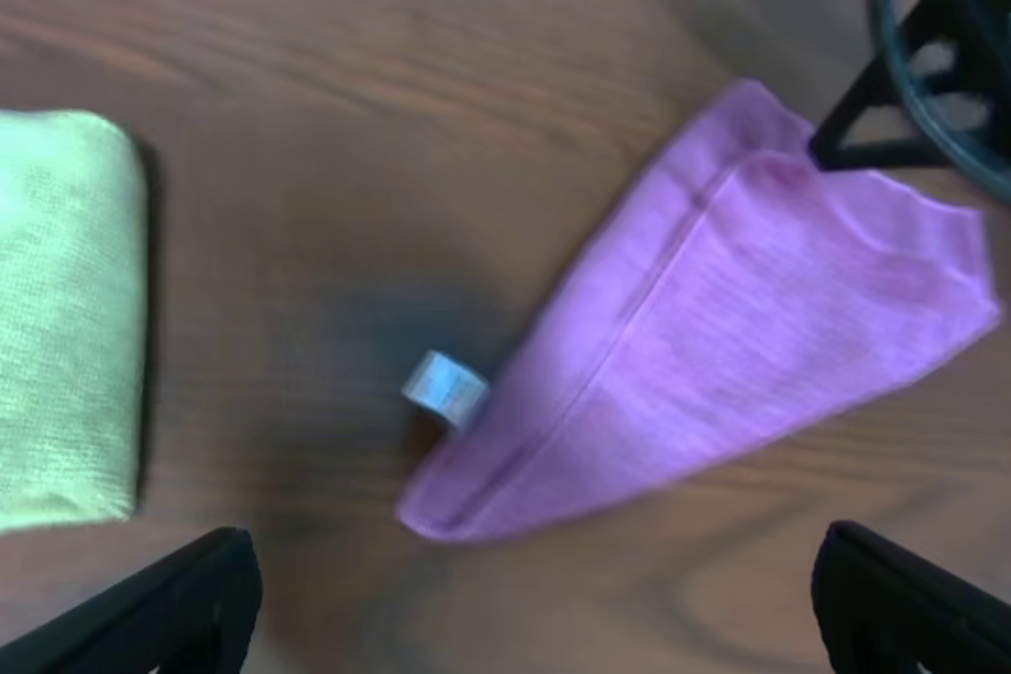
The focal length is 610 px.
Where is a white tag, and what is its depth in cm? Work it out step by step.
Location: (448, 390)
Endpoints: (416, 370), (476, 407)
Apparent size = sqrt((476 - 416)**2 + (407 - 370)**2) = 70 px
Actual size ~ 2.7 cm
Depth = focal length * actual size / apparent size = 610 * 2.7 / 70 = 23.5 cm
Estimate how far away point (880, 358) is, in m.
0.330
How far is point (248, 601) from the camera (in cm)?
9.3
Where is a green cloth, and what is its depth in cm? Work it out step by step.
Location: (30, 175)
Endpoints: (33, 113), (33, 525)
Apparent size = 525 - 113 = 412 px
Actual size ~ 12.4 cm
Depth = focal length * actual size / apparent size = 610 * 12.4 / 412 = 18.4 cm
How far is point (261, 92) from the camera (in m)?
0.259
